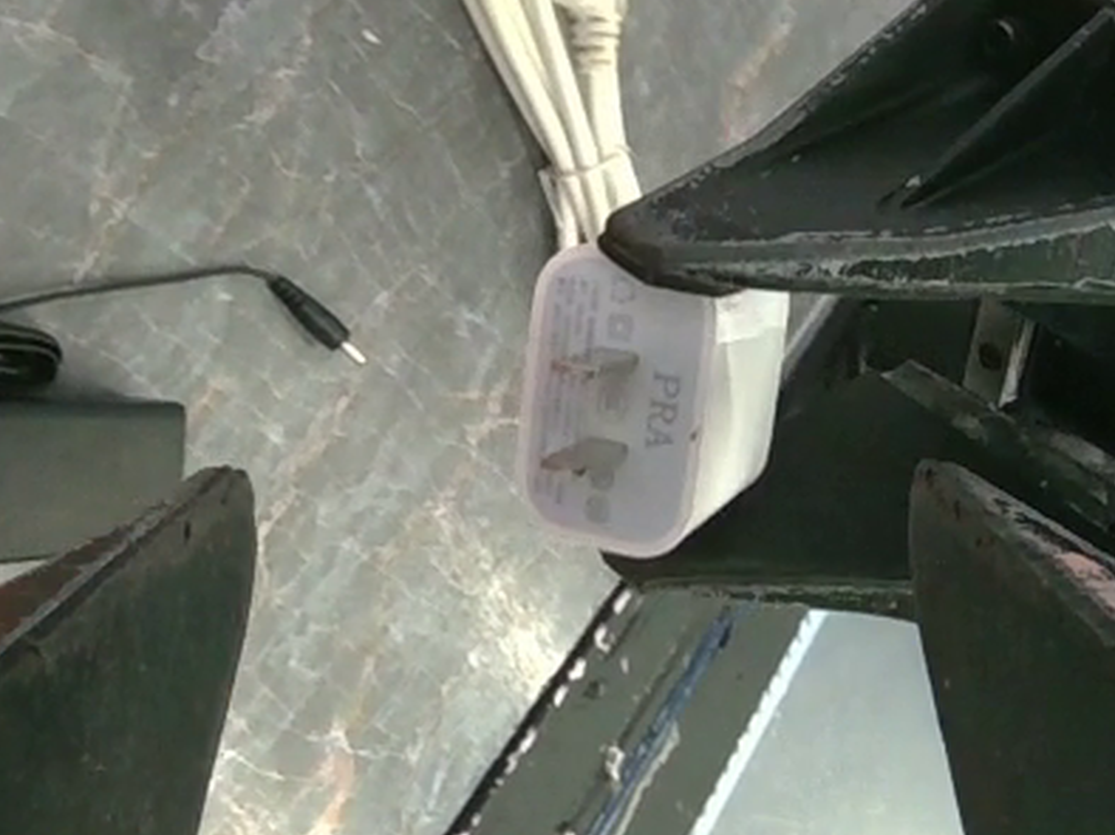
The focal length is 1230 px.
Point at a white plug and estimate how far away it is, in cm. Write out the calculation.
Pixel: (649, 377)
Edges: (618, 554), (667, 290)
Size in pixels = √((667 - 618)² + (554 - 290)²) = 269 px
Actual size ≈ 3.7 cm
Distance from the camera = focal length × actual size / size in pixels = 1230 × 3.7 / 269 = 16.9 cm
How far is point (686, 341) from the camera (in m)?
0.164
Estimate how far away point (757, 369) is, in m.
0.174
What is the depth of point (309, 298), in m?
0.343
